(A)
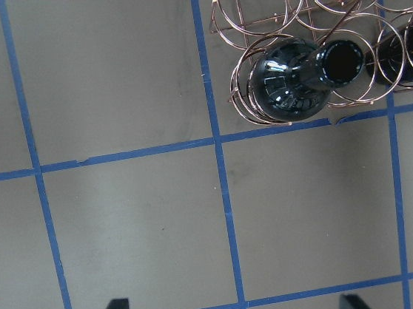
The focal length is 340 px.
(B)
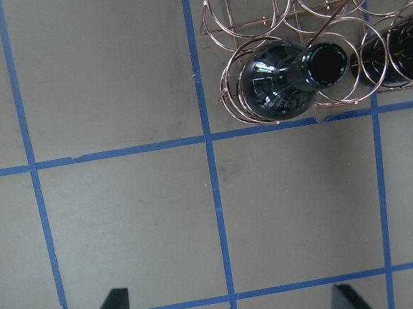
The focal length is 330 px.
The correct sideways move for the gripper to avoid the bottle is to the left.
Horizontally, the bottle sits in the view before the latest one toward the right.
